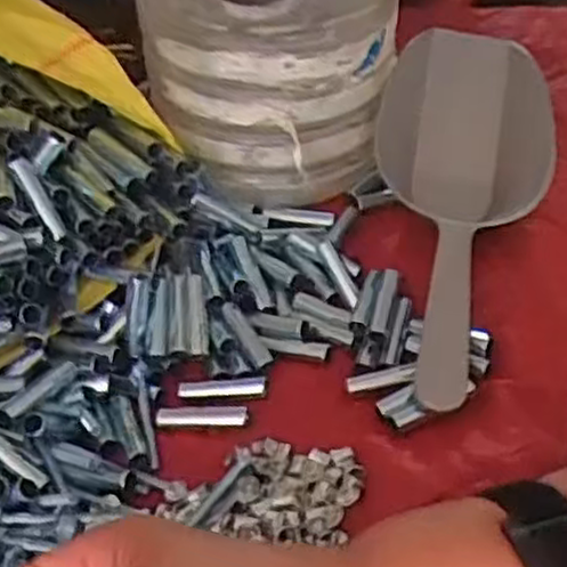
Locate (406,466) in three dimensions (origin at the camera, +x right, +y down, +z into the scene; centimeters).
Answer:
(5.8, 8.6, 39.4)

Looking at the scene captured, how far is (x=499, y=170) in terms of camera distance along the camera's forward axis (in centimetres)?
54.4

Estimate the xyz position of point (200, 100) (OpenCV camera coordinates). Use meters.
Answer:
(-0.047, -0.104, 0.499)

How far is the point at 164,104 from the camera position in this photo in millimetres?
513

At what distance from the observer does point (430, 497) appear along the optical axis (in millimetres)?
377

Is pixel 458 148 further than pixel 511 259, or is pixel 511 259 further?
pixel 458 148

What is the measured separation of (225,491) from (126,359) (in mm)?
110

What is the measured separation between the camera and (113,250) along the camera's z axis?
49.2 cm

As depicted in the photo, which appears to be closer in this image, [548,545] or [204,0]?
[548,545]

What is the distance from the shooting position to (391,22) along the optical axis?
0.503 meters

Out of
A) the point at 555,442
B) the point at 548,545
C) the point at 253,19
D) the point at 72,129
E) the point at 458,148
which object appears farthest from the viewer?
the point at 458,148

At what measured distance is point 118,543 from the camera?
26.8 cm

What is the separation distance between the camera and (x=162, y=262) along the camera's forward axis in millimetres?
513

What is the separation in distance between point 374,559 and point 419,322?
21.0 centimetres

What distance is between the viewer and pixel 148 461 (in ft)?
1.406

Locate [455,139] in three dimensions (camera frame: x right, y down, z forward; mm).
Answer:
(114, -95, 561)

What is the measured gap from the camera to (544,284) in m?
0.489

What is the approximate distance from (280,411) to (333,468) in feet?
0.160

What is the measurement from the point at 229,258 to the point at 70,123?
117 millimetres

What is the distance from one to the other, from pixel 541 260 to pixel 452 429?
0.139m

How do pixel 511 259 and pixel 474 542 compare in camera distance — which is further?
pixel 511 259

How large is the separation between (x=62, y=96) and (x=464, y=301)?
0.266 metres

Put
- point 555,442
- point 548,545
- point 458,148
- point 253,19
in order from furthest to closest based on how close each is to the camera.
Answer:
point 458,148 > point 253,19 > point 555,442 > point 548,545
